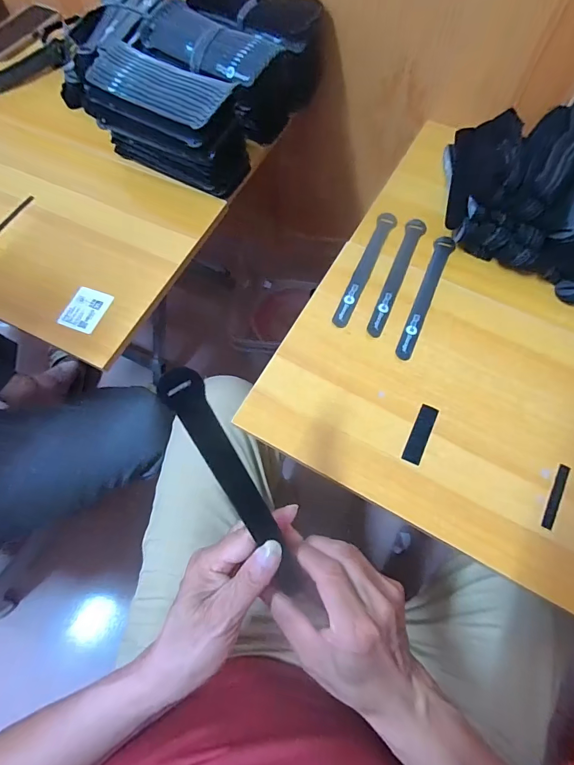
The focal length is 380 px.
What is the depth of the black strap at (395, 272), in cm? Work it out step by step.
Opposite edges: (420, 220), (370, 336)
Actual size ≈ 16.5 cm
Size in pixels = √((420 − 370)² + (336 − 220)²) = 126 px
Depth = focal length × actual size / size in pixels = 380 × 16.5 / 126 = 49.8 cm
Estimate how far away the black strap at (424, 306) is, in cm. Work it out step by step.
Opposite edges: (448, 236), (398, 359)
Actual size ≈ 17.0 cm
Size in pixels = √((448 − 398)² + (359 − 236)²) = 133 px
Depth = focal length × actual size / size in pixels = 380 × 17.0 / 133 = 48.6 cm
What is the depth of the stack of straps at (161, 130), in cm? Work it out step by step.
Opposite edges: (63, 83), (250, 164)
Actual size ≈ 28.7 cm
Size in pixels = √((250 − 63)² + (164 − 83)²) = 204 px
Depth = focal length × actual size / size in pixels = 380 × 28.7 / 204 = 53.5 cm
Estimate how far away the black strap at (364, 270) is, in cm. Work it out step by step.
Opposite edges: (390, 213), (335, 326)
Actual size ≈ 16.7 cm
Size in pixels = √((390 − 335)² + (326 − 213)²) = 126 px
Depth = focal length × actual size / size in pixels = 380 × 16.7 / 126 = 50.4 cm
